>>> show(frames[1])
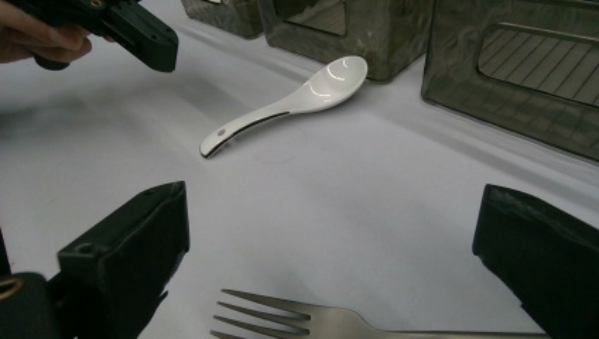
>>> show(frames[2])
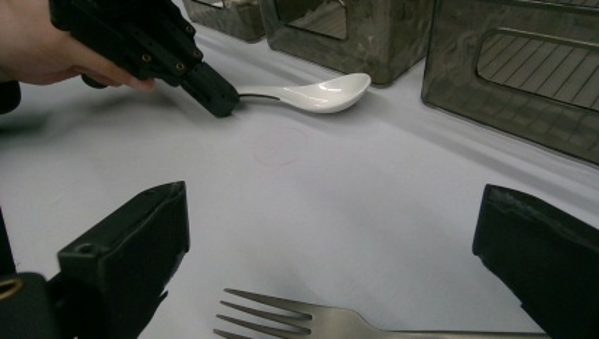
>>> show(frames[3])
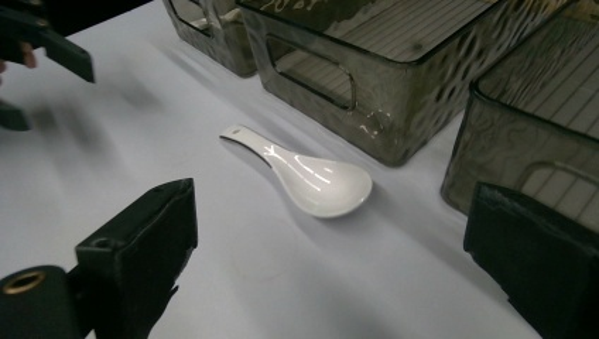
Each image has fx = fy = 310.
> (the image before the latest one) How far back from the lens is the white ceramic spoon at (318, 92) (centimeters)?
approximately 23.5 centimeters
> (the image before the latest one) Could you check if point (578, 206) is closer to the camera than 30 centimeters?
yes
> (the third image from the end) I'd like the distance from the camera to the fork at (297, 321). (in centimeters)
approximately 13.4 centimeters
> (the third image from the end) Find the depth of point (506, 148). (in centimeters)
approximately 18.0 centimeters
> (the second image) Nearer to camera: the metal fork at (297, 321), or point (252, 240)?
the metal fork at (297, 321)
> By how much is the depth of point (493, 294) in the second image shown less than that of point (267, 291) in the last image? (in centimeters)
3.1 centimeters
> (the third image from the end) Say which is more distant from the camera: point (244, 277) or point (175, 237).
point (244, 277)
